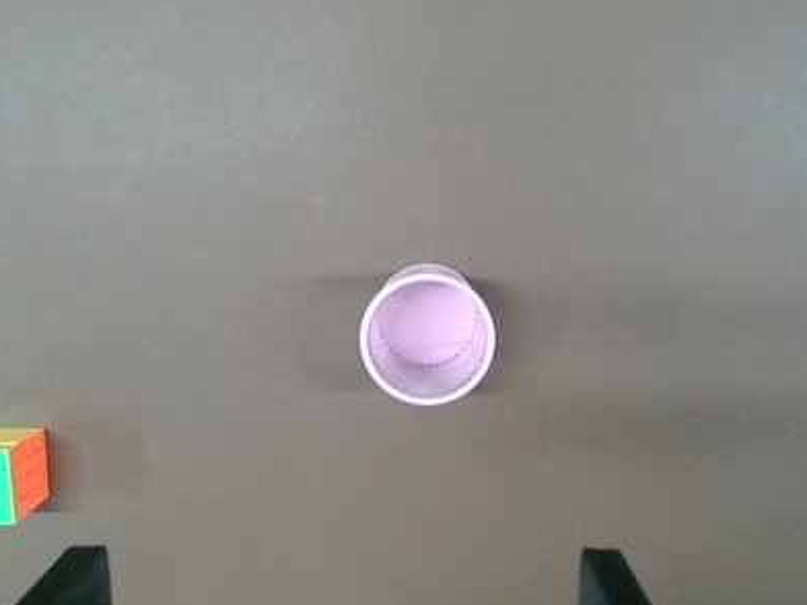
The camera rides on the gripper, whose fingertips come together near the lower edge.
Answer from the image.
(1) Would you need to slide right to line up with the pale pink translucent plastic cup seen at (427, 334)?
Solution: Yes.
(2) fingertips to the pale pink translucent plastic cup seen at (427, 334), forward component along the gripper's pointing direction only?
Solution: About 44.6 centimetres along the axis.
